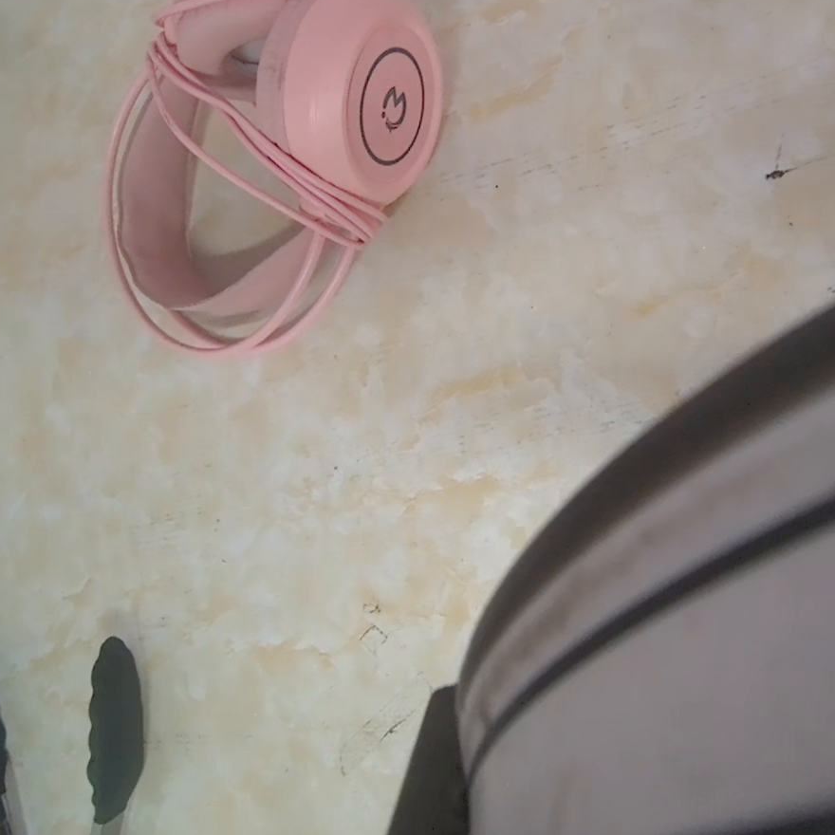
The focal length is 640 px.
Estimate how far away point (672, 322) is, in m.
0.319
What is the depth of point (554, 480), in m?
0.329
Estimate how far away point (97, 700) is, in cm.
35.5
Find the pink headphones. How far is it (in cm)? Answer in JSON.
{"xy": [341, 87], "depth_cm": 27.8}
